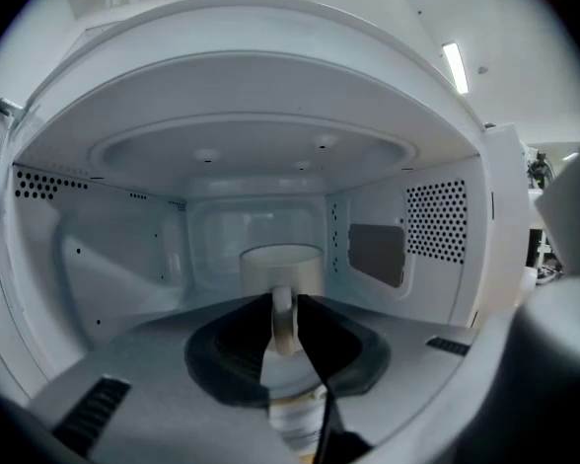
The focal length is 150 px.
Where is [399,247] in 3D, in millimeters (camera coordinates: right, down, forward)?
(121, 18, 144)

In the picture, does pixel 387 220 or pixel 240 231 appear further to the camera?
pixel 240 231

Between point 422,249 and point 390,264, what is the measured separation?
46 millimetres

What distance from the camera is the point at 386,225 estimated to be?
162 millimetres

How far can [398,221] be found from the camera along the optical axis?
0.14m

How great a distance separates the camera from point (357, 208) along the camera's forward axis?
0.21 metres

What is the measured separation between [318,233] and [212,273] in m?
0.23

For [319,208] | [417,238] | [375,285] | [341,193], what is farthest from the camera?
[319,208]

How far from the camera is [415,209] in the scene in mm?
122

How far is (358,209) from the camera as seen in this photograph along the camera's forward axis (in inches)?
8.34

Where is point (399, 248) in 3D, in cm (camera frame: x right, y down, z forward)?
(12.1, 1.9, 14.4)

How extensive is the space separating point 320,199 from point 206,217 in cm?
22.7

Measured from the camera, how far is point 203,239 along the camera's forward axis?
258 mm

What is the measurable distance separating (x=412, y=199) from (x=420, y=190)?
0.50 inches

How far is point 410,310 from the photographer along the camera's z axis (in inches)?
4.98

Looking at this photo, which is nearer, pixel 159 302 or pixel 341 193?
pixel 159 302

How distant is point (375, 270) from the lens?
0.603 feet

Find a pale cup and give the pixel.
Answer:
[282,266]
